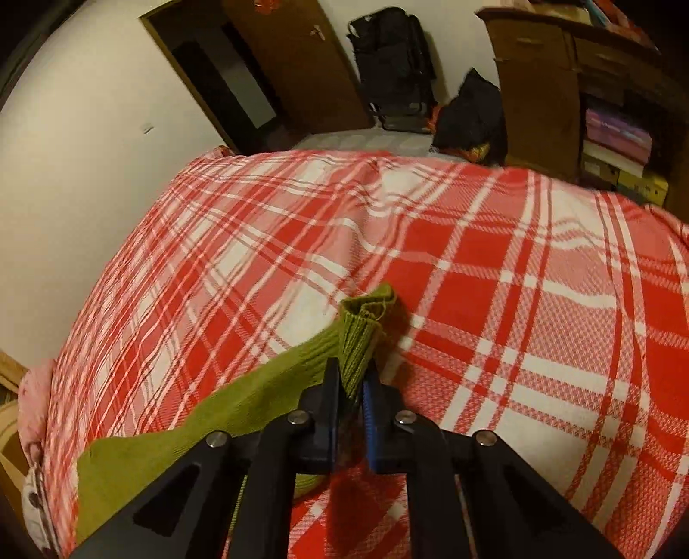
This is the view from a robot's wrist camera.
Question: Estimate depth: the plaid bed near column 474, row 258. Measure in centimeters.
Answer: 15.6 cm

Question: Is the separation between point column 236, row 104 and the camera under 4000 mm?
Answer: yes

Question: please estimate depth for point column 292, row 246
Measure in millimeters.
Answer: 250 mm

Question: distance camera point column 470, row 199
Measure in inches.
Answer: 7.4 in

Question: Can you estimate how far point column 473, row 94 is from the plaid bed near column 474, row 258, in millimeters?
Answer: 1499 mm

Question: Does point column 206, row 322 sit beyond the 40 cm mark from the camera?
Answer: no

